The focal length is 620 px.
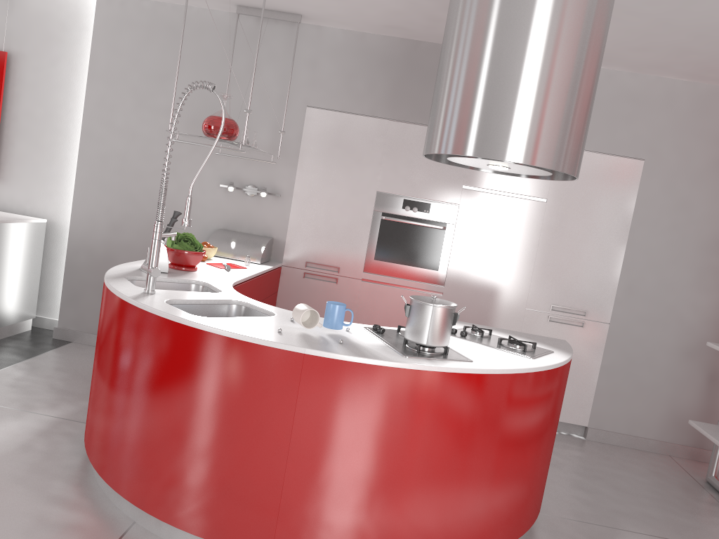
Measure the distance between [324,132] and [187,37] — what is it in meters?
1.21

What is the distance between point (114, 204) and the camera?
4.66 metres

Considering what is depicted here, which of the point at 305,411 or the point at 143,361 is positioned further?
the point at 143,361

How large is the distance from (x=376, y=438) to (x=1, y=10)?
15.2 ft

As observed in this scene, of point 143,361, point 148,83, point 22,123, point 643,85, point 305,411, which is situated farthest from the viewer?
point 22,123

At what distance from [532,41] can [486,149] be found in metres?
0.41

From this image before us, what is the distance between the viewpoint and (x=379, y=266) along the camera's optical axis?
14.9 feet

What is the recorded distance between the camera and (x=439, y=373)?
7.37ft

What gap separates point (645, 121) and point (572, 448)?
90.8 inches

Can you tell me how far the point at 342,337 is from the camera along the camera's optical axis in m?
2.45

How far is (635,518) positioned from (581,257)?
179 cm

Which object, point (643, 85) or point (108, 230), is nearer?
point (643, 85)

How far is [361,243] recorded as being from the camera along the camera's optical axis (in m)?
4.53

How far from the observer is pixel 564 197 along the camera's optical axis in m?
4.38

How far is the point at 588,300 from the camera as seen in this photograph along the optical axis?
4435 millimetres

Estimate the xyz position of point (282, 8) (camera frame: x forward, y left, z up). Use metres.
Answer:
(4.15, 0.51, 1.74)

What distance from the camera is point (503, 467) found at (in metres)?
2.49

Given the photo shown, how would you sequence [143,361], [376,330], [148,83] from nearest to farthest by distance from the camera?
[143,361]
[376,330]
[148,83]

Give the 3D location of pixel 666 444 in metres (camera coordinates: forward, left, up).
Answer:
(4.47, -2.20, -1.26)

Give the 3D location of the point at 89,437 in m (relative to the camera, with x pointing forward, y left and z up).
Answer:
(2.79, 1.21, -0.75)

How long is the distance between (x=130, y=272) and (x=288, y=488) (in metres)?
1.46

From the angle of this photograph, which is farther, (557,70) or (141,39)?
(141,39)

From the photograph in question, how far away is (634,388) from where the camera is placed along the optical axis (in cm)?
447
